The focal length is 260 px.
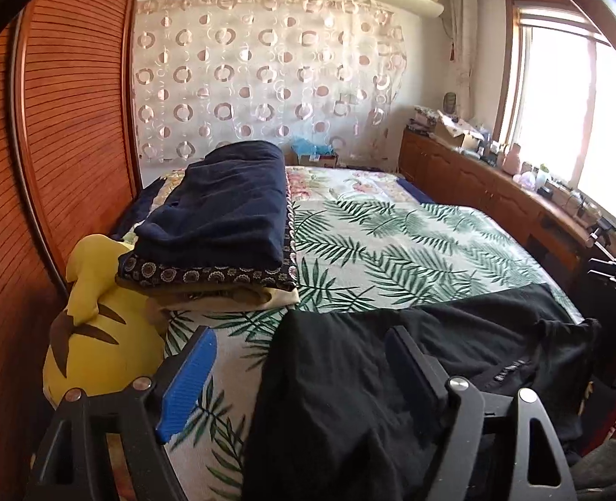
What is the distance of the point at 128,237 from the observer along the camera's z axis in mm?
660

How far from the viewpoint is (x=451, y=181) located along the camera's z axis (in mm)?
1677

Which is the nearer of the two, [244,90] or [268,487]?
[268,487]

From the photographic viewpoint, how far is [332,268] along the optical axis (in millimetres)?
347

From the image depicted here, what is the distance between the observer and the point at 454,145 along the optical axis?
162.7 cm

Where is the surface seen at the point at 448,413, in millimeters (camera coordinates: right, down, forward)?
(42, 47, 59)

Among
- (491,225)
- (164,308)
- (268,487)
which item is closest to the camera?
(268,487)

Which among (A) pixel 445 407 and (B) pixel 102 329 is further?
(B) pixel 102 329

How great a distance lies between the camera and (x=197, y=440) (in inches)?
6.00

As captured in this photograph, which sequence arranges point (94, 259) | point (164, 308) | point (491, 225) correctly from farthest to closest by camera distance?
point (491, 225) → point (94, 259) → point (164, 308)

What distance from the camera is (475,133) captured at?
155.3cm

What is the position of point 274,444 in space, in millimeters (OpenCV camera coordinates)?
(-23, 137, 151)

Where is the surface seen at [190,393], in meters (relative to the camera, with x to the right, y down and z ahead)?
(-0.041, 0.050, 0.077)

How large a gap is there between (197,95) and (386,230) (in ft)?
6.178

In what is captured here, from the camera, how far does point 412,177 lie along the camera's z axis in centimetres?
212.3

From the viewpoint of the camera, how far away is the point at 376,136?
2.086m

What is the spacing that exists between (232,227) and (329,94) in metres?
2.020

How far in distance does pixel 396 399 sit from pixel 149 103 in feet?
7.341

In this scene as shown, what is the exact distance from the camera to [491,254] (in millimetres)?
416

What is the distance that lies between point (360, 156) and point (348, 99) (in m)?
0.512

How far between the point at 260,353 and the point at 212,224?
128 mm

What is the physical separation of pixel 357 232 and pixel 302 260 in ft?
0.396

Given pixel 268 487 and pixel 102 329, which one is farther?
pixel 102 329
